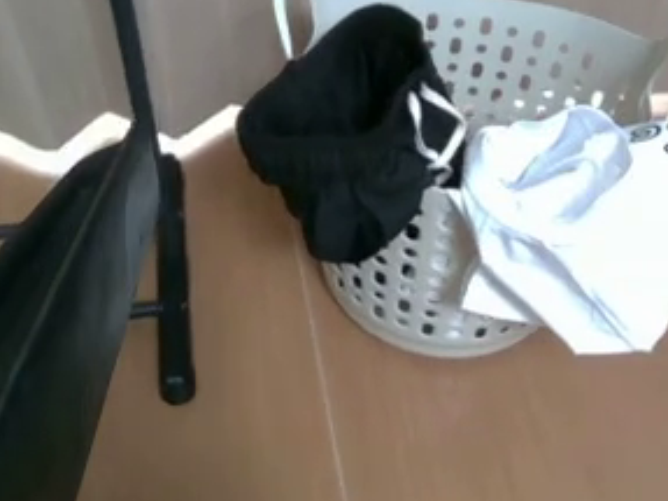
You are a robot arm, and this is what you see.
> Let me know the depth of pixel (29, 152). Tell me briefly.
Approximately 46.5 in.
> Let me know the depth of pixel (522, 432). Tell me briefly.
Around 35.7 in.
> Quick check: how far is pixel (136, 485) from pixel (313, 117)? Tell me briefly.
Looks like 17.7 in.
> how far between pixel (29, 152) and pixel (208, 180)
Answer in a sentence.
The distance is about 10.9 in.
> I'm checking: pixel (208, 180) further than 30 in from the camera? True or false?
true
